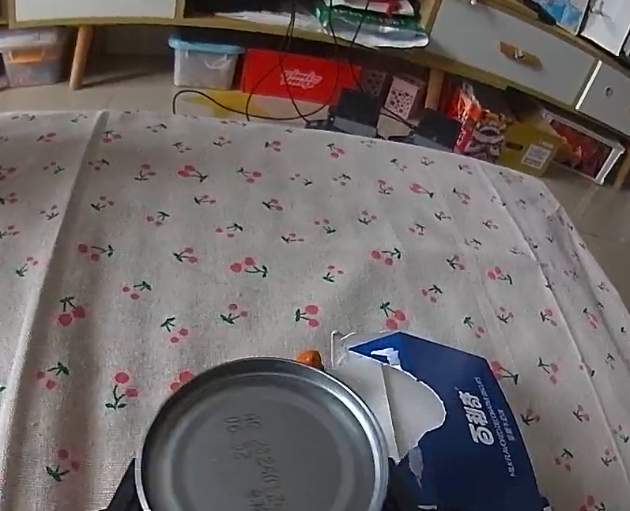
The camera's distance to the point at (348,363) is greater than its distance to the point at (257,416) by 3.7in.
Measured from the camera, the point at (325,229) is 11.1in away.
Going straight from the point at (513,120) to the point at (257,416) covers 48.6in.
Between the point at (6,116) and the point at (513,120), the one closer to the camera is the point at (6,116).
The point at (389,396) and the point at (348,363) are 1.0in apart.
